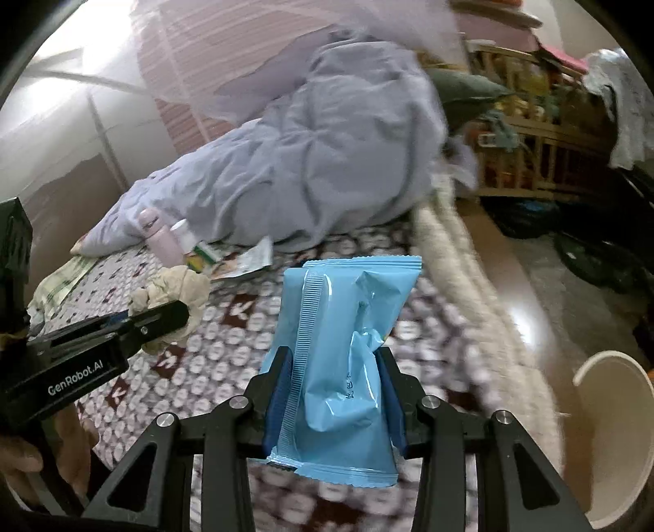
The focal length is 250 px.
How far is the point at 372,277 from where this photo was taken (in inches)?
4.69

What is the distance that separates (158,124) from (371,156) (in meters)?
1.840

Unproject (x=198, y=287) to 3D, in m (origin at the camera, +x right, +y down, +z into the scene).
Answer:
(-0.089, -0.002, 0.155)

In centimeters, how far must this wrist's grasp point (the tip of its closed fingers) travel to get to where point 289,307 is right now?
3.5

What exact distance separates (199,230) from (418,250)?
46.8cm

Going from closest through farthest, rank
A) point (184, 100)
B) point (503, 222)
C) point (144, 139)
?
1. point (184, 100)
2. point (503, 222)
3. point (144, 139)

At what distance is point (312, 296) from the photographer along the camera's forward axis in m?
0.118

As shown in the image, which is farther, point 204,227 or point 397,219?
point 204,227

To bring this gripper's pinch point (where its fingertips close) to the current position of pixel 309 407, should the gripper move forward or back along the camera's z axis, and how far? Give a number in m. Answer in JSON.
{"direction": "back", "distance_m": 0.034}

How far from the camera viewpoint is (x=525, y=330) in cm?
19.1

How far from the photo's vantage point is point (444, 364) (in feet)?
0.641

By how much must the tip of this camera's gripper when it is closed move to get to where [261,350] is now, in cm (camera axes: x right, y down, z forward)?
(-8.0, 3.5, 15.3)

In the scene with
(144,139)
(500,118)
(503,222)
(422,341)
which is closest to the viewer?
(422,341)

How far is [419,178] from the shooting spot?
0.272 metres

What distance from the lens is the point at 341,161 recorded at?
286 millimetres

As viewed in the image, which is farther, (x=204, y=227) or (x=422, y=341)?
(x=204, y=227)

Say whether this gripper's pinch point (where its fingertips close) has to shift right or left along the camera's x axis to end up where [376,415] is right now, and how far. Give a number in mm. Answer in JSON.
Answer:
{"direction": "right", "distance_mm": 18}

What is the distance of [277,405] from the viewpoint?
0.274 feet

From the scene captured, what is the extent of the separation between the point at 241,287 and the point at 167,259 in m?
0.275

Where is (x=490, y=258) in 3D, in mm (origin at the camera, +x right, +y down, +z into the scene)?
(203, -40, 269)

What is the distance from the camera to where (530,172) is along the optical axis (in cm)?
68.3

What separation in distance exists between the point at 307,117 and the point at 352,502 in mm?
470

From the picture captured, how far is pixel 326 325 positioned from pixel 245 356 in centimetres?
21.3

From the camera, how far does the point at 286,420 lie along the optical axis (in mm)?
99

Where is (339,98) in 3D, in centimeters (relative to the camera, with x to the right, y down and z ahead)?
(1.3, -25.8, 26.7)

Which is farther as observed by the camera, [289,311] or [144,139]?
[144,139]

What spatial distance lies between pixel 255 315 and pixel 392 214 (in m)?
0.229
